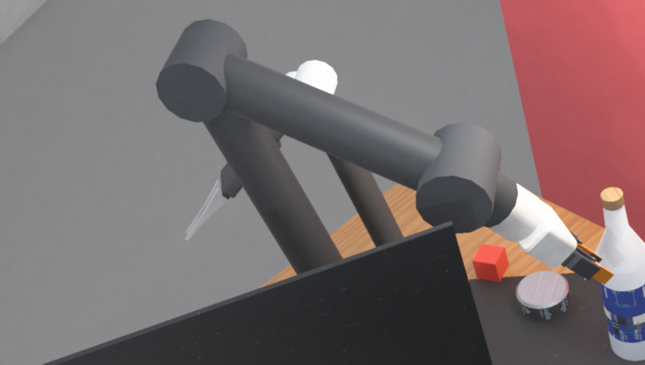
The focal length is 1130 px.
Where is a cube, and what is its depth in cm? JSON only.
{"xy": [490, 262], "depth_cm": 188.6}
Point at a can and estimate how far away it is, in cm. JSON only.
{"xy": [543, 295], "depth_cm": 180.5}
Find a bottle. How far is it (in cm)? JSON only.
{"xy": [625, 280], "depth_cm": 159.4}
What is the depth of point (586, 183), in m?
2.340
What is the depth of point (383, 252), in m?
1.281
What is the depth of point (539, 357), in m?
1.754
